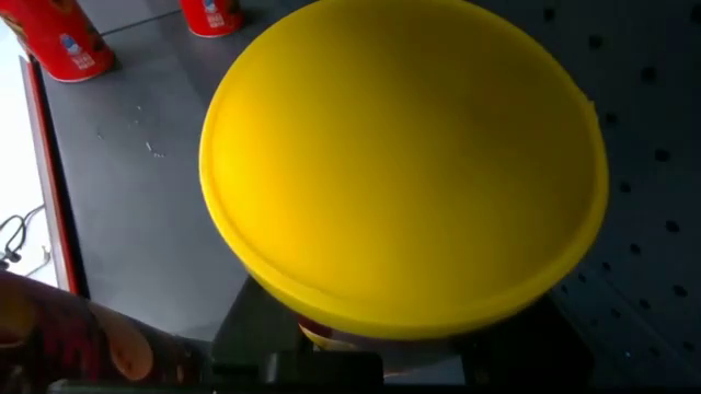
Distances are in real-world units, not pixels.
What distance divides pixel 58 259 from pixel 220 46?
0.281 m

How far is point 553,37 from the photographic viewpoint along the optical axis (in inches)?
7.18

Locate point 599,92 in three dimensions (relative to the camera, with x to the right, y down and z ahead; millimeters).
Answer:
(121, -51, 176)

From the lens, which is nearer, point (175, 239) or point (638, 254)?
point (638, 254)

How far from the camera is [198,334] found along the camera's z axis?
252 mm

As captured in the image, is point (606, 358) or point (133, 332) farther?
point (606, 358)

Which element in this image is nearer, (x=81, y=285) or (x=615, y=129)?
(x=615, y=129)

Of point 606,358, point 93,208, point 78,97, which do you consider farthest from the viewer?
point 78,97

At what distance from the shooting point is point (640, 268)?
0.651 feet

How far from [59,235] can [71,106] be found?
156 millimetres

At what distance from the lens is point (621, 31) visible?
0.517ft

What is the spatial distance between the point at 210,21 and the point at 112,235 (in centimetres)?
25.9

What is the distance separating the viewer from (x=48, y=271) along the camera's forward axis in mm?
284

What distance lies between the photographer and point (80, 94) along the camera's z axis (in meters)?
0.384

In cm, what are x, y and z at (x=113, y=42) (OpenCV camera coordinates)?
(-28.1, -18.7, 43.5)

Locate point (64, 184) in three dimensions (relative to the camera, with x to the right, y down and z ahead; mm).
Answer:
(-252, -12, 323)

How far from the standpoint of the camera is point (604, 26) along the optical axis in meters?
0.162

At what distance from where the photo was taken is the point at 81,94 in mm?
385

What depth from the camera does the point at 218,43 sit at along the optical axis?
434 mm

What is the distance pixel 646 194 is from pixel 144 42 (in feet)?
1.649

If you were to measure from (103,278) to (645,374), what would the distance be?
375 mm

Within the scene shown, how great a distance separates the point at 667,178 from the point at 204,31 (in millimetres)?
442

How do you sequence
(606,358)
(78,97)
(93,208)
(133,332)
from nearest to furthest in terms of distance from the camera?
(133,332) < (606,358) < (93,208) < (78,97)
